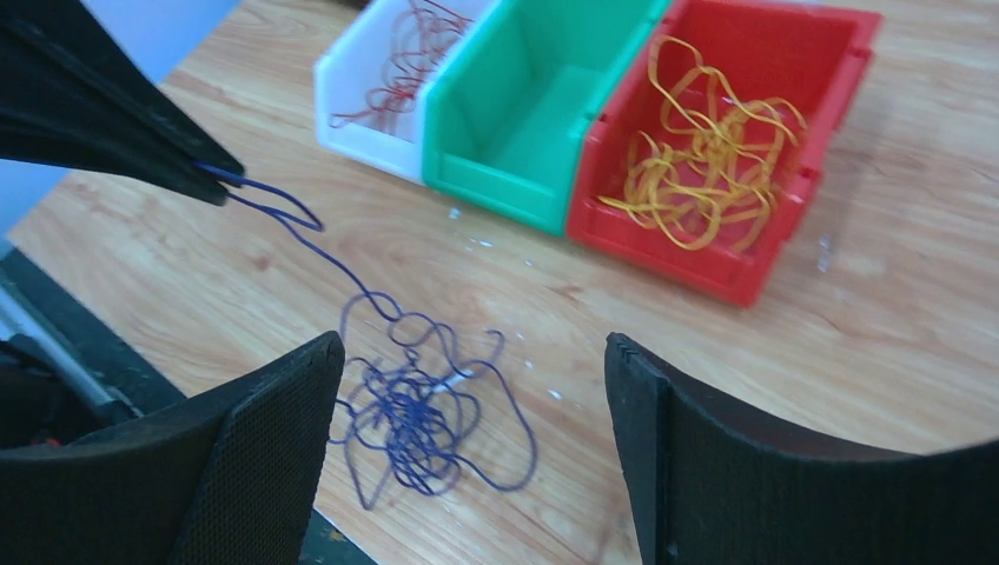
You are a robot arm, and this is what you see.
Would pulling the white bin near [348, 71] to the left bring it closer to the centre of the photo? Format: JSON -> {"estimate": "no"}
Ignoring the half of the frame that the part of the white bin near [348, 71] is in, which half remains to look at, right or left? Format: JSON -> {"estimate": "right"}
